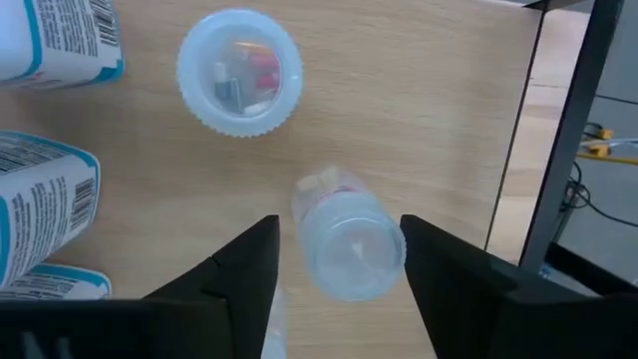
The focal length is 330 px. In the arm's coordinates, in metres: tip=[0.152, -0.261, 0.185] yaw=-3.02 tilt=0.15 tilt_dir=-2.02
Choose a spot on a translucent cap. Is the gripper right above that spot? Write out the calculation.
Translucent cap: pixel (233, 39)
Going straight down, the gripper lands at: (348, 235)
Error right in the image ≈ -0.032 m
Error up in the image ≈ 0.058 m
Image right, in the arm's axes = (cos(yaw), sin(yaw)) = (cos(-3.02), sin(-3.02)) = (-0.993, -0.121)
Image up, in the arm's axes = (-sin(yaw), cos(yaw)) = (0.121, -0.993)
Move = error right × image right + error up × image up = -0.032 × (-0.993, -0.121) + 0.058 × (0.121, -0.993) = (0.039, -0.054) m
Target = tip + move = (0.152, -0.261) + (0.039, -0.054) = (0.191, -0.315) m
Distance to move = √(0.039² + (-0.054)²) = 0.067 m
Lined up (within 0.02 m)? 0.067 ≥ 0.02, so no
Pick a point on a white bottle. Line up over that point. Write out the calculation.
White bottle: pixel (61, 49)
Going straight down, the gripper lands at: (348, 235)
Error right in the image ≈ -0.082 m
Error up in the image ≈ 0.057 m
Image right, in the arm's axes = (cos(yaw), sin(yaw)) = (cos(-3.02), sin(-3.02)) = (-0.993, -0.121)
Image up, in the arm's axes = (-sin(yaw), cos(yaw)) = (0.121, -0.993)
Move = error right × image right + error up × image up = -0.082 × (-0.993, -0.121) + 0.057 × (0.121, -0.993) = (0.088, -0.047) m
Target = tip + move = (0.152, -0.261) + (0.088, -0.047) = (0.240, -0.308) m
Distance to move = √(0.088² + (-0.047)²) = 0.100 m
Already lined up (within 0.02 m)? 0.100 ≥ 0.02, so no
